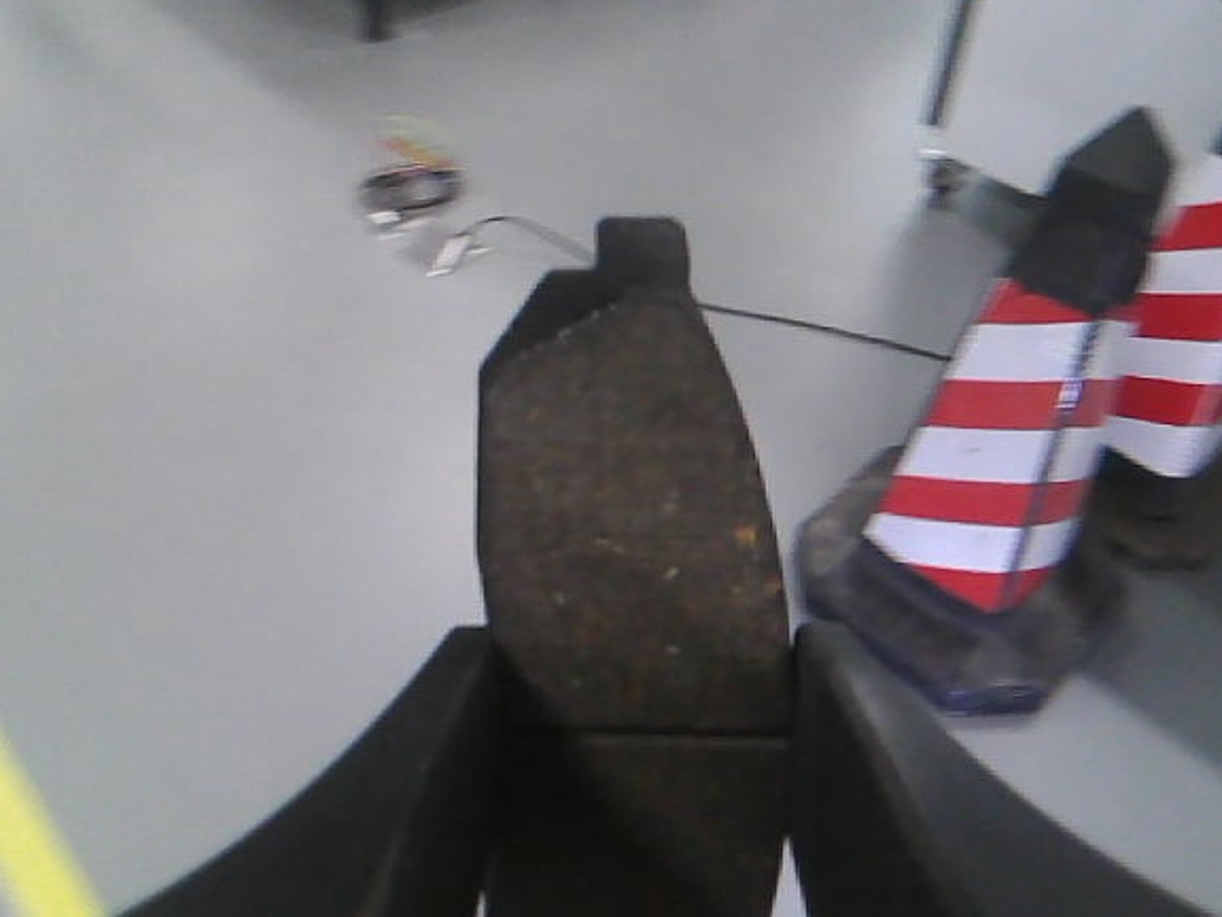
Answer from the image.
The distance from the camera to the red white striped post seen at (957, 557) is 1248 mm.
